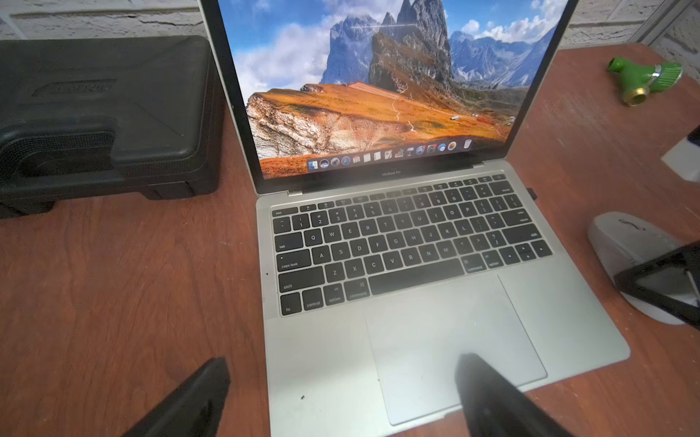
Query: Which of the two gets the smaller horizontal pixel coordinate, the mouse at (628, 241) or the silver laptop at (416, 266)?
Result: the silver laptop
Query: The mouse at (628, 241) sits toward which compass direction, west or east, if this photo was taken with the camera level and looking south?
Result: west
